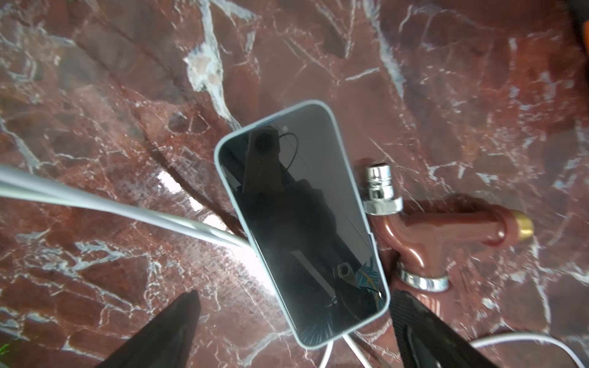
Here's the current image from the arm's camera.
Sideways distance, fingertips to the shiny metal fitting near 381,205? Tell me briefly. 5.4 cm right, more or less.
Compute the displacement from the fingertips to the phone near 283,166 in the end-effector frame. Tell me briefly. Approximately 0.6 cm left, 4.1 cm up and 5.2 cm forward.
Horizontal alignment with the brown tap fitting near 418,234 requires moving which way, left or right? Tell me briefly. Easy: right.
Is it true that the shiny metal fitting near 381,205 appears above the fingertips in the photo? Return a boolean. True.
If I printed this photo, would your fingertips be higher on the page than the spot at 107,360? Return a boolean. True.
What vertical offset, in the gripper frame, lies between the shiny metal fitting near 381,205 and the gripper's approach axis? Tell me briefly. You need 1.9 cm up.
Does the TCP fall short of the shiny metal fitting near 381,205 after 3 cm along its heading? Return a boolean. True
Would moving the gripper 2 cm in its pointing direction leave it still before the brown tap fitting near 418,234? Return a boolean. True
